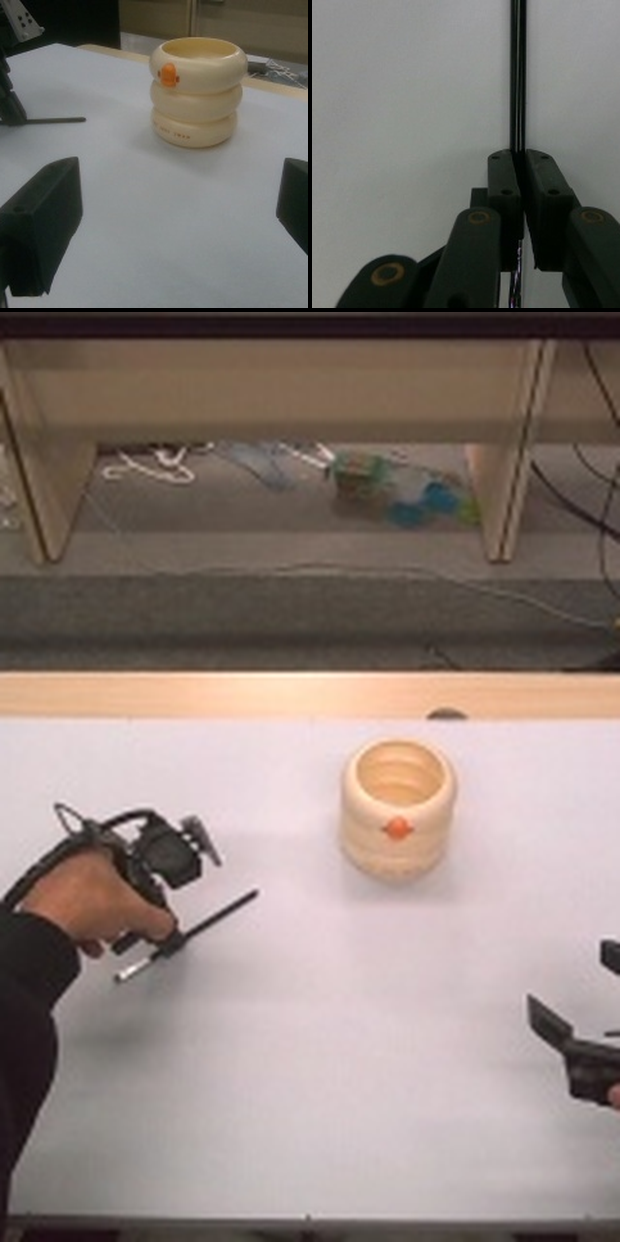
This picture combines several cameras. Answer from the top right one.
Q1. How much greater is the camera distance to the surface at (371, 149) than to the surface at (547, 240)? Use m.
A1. 0.044 meters.

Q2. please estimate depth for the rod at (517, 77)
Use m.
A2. 0.105 meters.

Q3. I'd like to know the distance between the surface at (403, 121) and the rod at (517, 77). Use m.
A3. 0.048 meters.

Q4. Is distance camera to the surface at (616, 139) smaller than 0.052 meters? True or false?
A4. False.

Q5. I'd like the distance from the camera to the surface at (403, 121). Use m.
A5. 0.113 meters.

